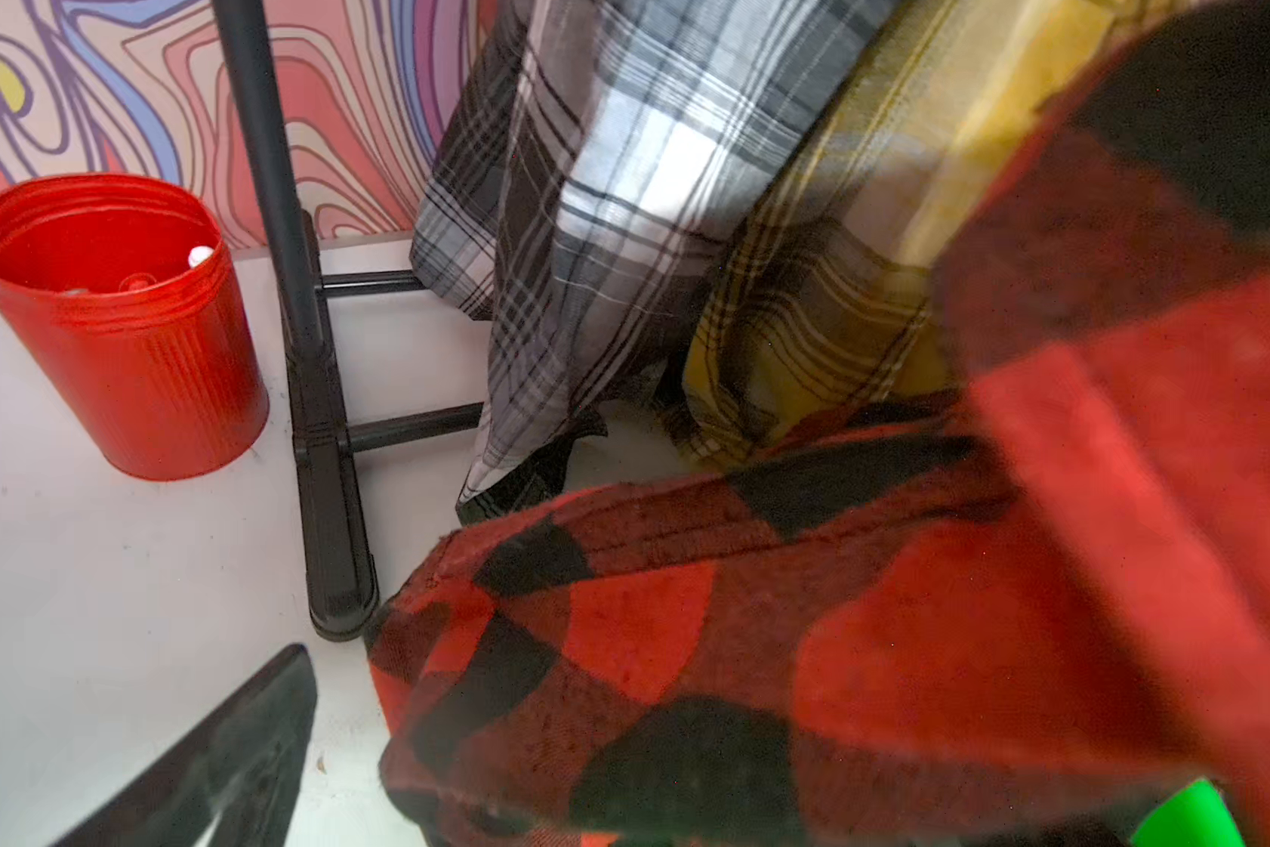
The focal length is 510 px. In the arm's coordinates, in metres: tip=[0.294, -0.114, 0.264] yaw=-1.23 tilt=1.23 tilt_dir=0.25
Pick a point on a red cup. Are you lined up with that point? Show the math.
Red cup: at (127, 323)
Spot straight below the gripper: (444, 813)
Gap right in the image ≈ -0.196 m
Gap up in the image ≈ 0.169 m
Image right, in the arm's axes = (cos(yaw), sin(yaw)) = (cos(-1.23), sin(-1.23)) = (0.334, -0.942)
Image up, in the arm's axes = (-sin(yaw), cos(yaw)) = (0.942, 0.334)
Move = gap right * image right + gap up * image up = -0.196 * (0.334, -0.942) + 0.169 * (0.942, 0.334) = (0.094, 0.241) m
New position = tip + move = (0.294, -0.114) + (0.094, 0.241) = (0.388, 0.127) m
Length of the move = sqrt(0.094^2 + 0.241^2) = 0.259 m
Lined up (within 0.02 m)? 0.259 >= 0.02, so no
